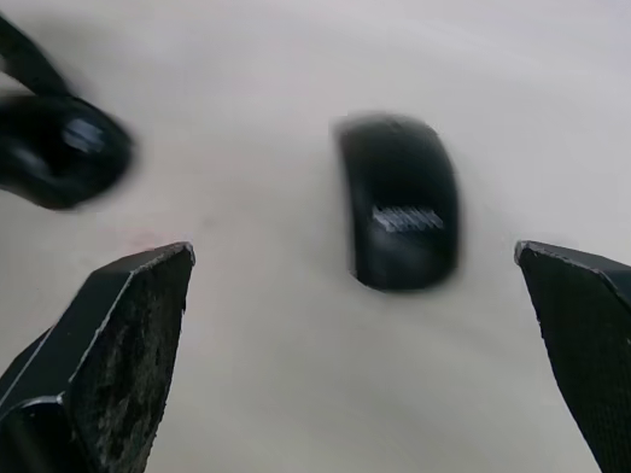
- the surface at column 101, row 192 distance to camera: 9.7 in.
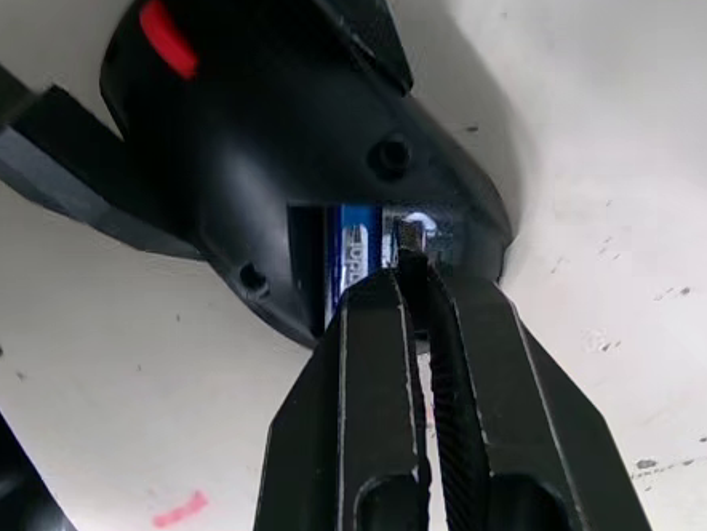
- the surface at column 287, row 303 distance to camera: 5.6 in.
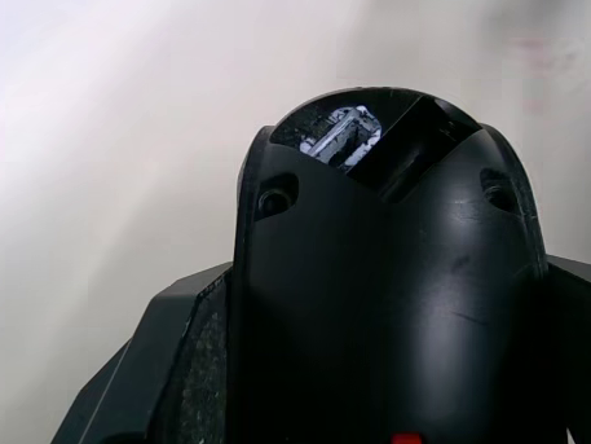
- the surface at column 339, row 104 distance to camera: 4.1 in.
